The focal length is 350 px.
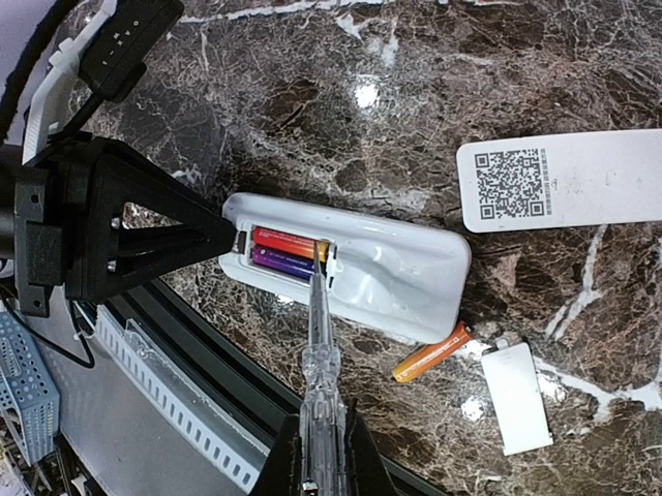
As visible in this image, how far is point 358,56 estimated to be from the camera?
0.160 metres

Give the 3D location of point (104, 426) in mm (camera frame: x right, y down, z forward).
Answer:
(-275, 227, 355)

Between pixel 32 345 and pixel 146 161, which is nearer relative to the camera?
pixel 146 161

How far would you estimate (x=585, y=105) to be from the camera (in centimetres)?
11.4

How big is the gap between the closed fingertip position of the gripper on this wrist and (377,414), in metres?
0.100

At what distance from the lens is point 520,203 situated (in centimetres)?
11.7

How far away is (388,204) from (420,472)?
0.501 feet

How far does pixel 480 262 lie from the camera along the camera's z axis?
14.7 centimetres

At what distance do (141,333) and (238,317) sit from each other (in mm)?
121

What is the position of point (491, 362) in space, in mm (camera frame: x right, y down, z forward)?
(79, 52, 145)

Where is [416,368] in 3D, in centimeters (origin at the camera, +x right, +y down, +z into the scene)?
(4.5, 5.6, 15.6)

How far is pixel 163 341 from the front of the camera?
26.0 cm

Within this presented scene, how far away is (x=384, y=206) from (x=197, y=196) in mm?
98

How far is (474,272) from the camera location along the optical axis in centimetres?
14.9

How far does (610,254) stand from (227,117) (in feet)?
0.716

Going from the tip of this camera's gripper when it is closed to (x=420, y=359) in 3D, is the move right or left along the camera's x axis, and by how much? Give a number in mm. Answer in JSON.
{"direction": "right", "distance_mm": 46}

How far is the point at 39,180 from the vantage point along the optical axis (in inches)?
3.78

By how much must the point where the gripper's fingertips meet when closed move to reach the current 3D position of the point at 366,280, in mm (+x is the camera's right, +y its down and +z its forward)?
(19, -38, 58)

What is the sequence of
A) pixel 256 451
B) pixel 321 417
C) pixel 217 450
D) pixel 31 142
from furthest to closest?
pixel 217 450, pixel 256 451, pixel 31 142, pixel 321 417

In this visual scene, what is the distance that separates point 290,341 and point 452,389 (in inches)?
3.72

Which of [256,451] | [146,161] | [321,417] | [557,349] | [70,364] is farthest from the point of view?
[70,364]

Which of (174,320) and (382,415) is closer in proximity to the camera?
(382,415)

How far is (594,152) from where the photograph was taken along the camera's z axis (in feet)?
0.331

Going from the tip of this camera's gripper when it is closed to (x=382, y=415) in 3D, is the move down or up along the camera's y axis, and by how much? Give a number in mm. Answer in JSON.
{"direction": "down", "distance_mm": 40}

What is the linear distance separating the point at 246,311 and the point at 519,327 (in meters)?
0.154

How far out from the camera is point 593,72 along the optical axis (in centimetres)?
11.0

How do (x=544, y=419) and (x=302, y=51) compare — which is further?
(x=302, y=51)
